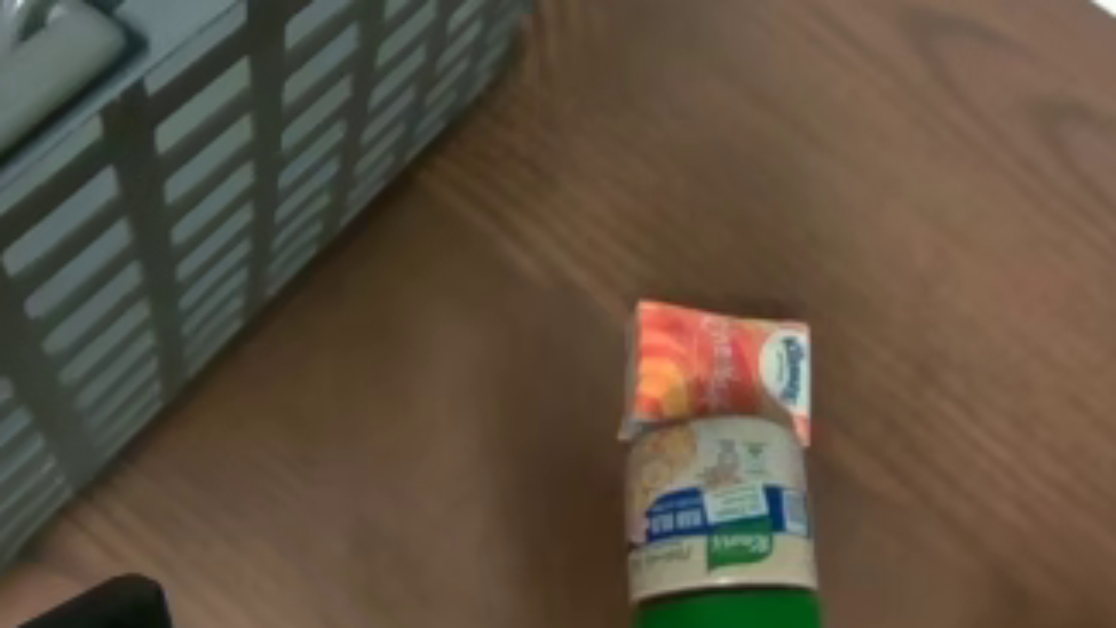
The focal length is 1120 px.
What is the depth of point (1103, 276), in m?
0.56
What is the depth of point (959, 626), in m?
0.46
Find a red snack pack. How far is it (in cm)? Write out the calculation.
Location: (715, 365)
Edges: (628, 370), (807, 376)
Apparent size = √((807 − 628)² + (376 − 370)²) = 179 px
True size ≈ 7.2 cm
Distance = focal length × true size ÷ apparent size = 1120 × 7.2 ÷ 179 = 45.1 cm
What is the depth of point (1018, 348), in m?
0.53
